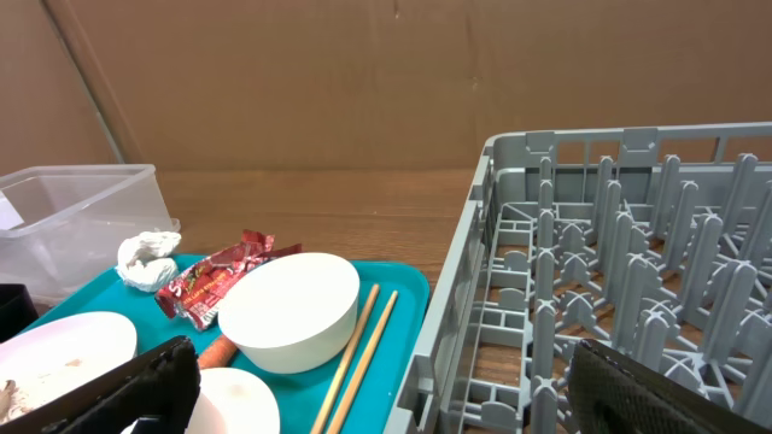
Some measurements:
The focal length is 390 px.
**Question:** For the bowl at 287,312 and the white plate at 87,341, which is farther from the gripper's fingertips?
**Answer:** the white plate

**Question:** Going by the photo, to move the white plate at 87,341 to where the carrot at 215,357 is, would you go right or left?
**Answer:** right

